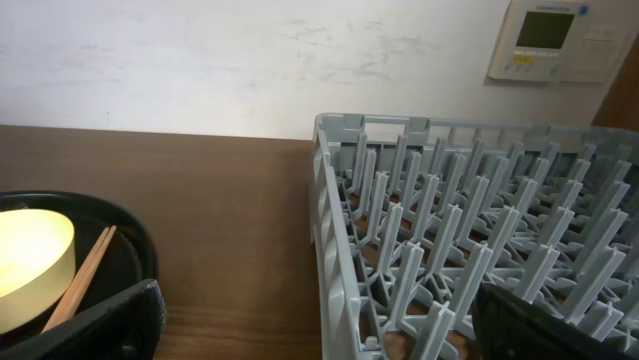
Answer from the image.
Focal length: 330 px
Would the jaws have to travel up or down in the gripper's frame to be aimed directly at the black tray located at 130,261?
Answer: Go down.
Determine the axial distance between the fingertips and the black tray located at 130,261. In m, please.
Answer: 0.184 meters more.
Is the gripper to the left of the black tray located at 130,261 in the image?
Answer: Nope.
